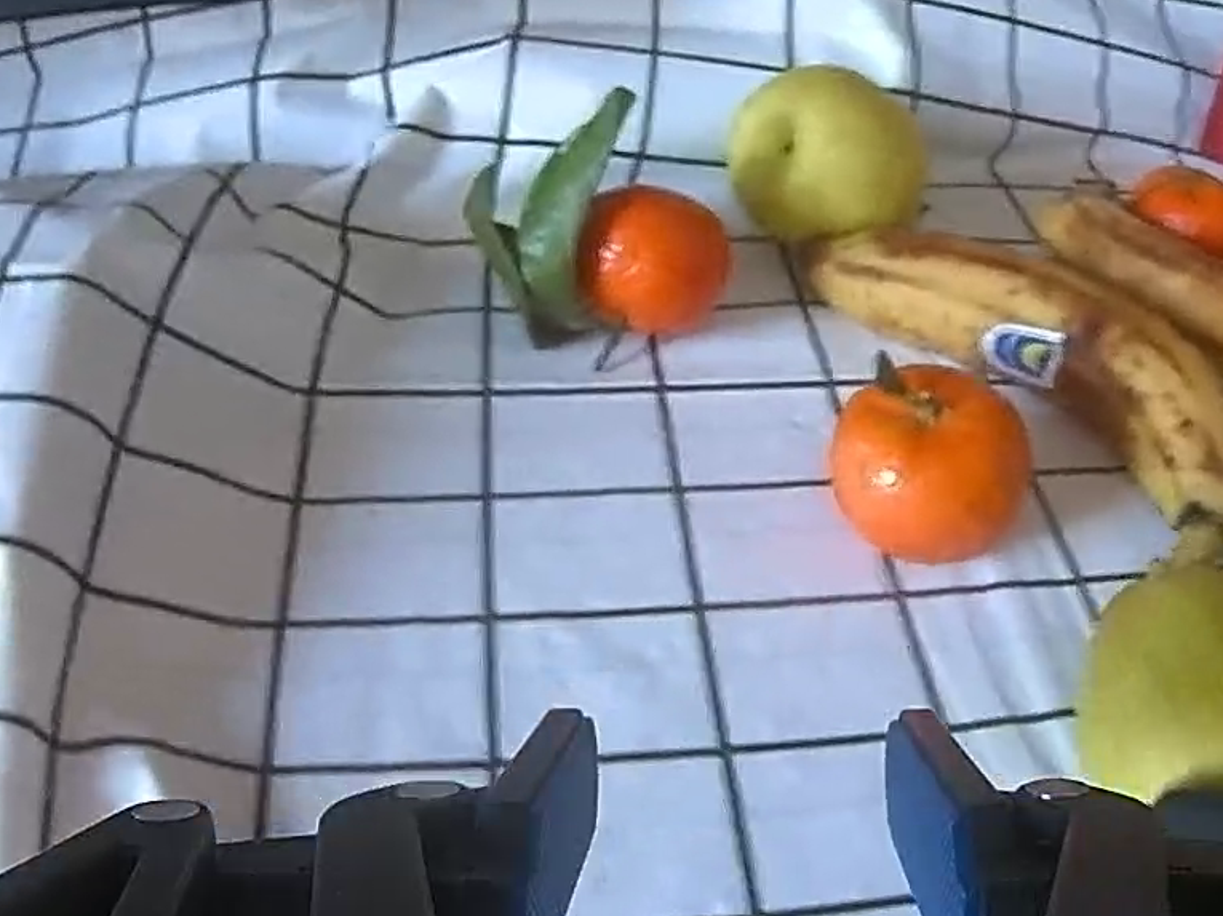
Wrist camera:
pixel of the bigger mandarin: <926, 461>
the small green pear at <822, 149> depth (from camera) (centimetres): 34
leafy mandarin position in the image: <651, 261>
checked cloth position in the image: <91, 434>
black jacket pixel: No black jacket in this image
